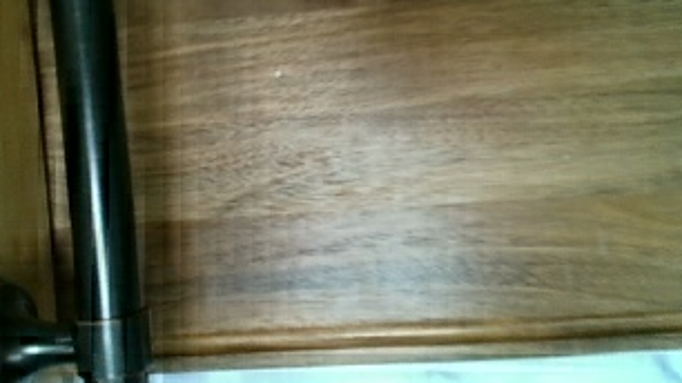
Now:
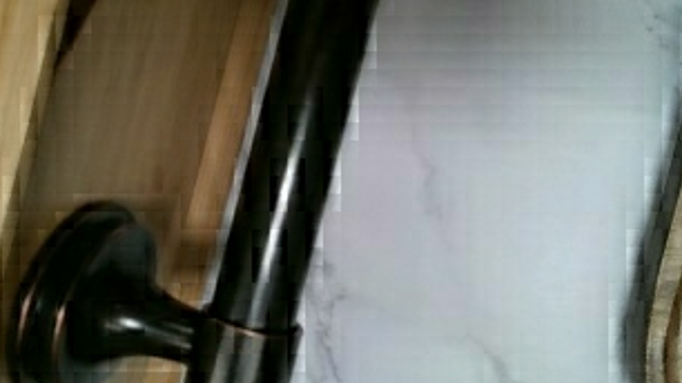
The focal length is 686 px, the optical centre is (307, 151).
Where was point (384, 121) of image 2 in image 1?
out of view
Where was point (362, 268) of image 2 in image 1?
out of view
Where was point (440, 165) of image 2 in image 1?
out of view
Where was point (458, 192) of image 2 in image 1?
out of view
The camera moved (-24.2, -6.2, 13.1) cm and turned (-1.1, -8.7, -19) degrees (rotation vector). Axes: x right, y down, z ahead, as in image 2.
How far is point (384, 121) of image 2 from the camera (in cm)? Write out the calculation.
Same point in image 1: out of view, so can't triangulate
Depth ≈ 24.6 cm
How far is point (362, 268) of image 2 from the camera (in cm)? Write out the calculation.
Same point in image 1: out of view, so can't triangulate
Depth ≈ 24.7 cm
